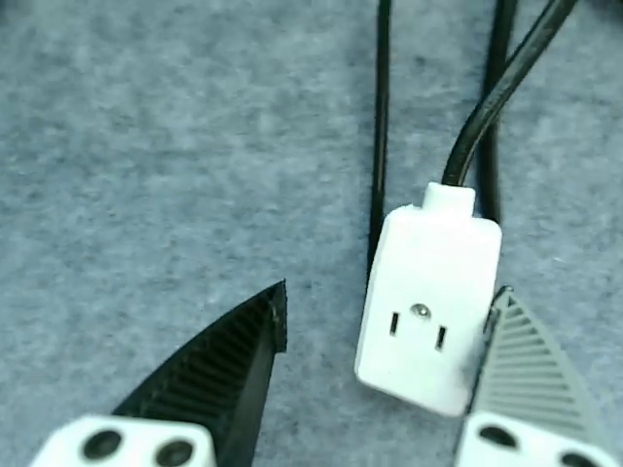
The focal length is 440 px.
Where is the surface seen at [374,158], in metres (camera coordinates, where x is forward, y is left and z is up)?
(0.128, -0.018, 0.023)

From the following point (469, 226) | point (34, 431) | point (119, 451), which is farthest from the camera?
point (34, 431)

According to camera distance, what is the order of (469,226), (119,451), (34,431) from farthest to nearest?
(34,431) > (469,226) > (119,451)

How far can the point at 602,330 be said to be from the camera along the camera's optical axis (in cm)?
13.3

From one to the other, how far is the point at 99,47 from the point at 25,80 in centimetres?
2.5

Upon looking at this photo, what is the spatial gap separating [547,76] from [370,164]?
53 mm

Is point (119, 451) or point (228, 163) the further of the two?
point (228, 163)

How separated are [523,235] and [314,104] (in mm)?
72

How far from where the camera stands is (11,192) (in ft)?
0.446

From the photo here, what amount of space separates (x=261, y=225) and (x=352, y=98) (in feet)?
0.150

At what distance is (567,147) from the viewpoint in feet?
0.407

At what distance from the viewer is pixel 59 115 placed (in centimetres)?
13.1

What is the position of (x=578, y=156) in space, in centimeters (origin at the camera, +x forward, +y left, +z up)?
(12.4, -7.5, 2.2)

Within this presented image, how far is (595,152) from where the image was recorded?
124 millimetres

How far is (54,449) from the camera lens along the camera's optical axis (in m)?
0.069

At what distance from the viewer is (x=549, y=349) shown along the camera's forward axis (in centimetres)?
9.7

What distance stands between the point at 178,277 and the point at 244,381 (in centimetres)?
5.5

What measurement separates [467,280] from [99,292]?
0.111m

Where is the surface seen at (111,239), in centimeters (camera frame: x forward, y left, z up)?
(13.7, 6.3, -0.1)

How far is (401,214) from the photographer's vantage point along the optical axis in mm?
113

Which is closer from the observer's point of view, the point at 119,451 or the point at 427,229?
the point at 119,451

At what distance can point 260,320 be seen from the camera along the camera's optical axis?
11.5 cm
